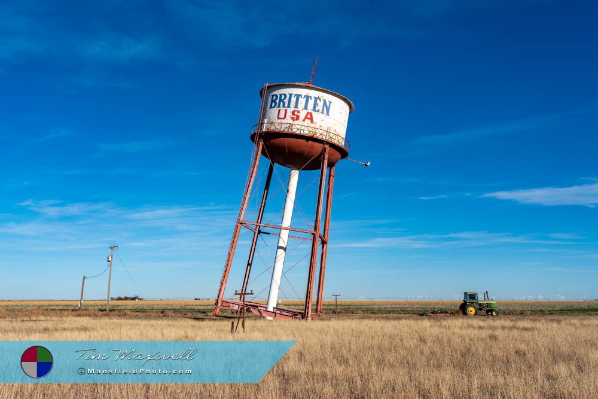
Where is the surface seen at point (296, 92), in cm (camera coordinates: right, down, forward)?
(-17, -662, 2677)

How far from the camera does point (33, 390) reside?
317 inches

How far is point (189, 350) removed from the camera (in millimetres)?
11922

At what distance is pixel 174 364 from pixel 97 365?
179 cm

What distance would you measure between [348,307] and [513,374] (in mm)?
65151

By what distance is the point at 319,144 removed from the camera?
1049 inches

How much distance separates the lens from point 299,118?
2623 centimetres

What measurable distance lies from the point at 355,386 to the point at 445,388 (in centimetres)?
176

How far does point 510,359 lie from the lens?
39.3 ft

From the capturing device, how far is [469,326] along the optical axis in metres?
23.3

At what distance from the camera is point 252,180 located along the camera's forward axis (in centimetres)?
2619

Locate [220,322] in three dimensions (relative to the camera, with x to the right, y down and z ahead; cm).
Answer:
(-450, 702, 2478)

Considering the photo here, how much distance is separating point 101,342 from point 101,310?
3842cm

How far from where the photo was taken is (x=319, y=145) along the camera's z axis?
26.7 m

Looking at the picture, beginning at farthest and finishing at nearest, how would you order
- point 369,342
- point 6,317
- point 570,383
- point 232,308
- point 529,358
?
point 6,317
point 232,308
point 369,342
point 529,358
point 570,383

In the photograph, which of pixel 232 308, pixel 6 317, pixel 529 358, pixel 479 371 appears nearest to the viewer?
pixel 479 371

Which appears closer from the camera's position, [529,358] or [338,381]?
[338,381]

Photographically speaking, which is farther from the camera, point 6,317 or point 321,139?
point 6,317

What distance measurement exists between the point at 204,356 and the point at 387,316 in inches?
1129

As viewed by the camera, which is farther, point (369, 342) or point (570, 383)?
point (369, 342)

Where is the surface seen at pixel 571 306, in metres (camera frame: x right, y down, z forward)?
(49.31, 19.34, 78.19)

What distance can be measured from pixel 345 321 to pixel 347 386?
17.8m

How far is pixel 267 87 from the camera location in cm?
2770
